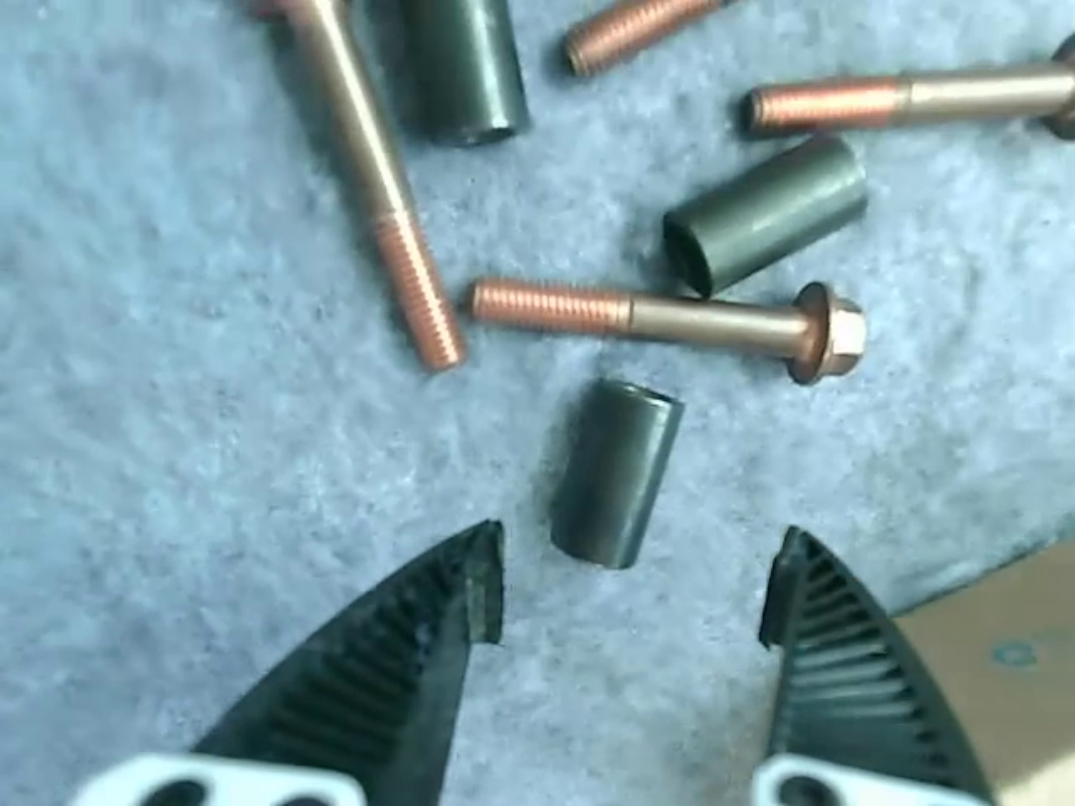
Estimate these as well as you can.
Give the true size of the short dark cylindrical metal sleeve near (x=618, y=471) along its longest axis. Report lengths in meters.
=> 0.035
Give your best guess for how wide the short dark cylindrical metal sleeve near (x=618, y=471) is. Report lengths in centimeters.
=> 1.9
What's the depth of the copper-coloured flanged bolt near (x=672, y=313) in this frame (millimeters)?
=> 143
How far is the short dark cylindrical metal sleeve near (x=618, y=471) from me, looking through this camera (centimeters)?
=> 14.2
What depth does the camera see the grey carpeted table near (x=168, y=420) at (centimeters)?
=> 14.0
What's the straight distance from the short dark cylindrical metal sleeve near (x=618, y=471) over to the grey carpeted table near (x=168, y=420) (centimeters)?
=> 8.4
